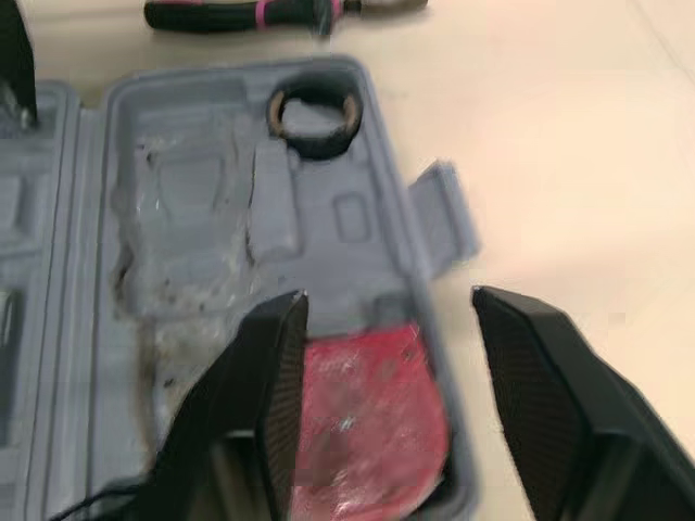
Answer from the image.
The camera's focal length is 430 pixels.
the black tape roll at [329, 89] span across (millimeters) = 43
